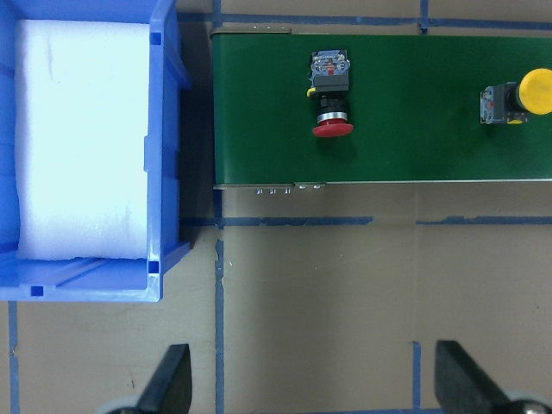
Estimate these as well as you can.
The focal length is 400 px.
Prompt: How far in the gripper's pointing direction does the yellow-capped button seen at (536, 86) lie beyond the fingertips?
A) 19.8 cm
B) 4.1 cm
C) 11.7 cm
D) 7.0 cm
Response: A)

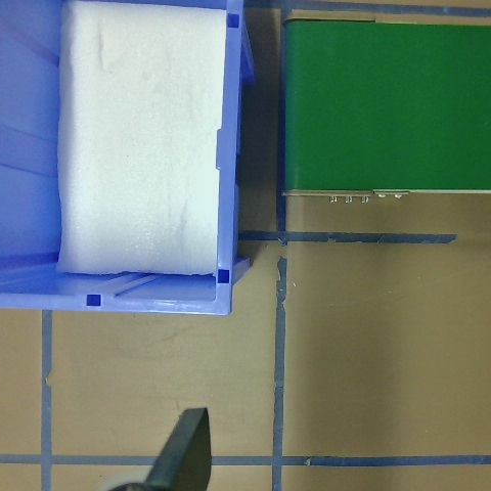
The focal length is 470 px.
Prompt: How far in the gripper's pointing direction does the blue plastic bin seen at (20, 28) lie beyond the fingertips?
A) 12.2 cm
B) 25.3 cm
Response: B)

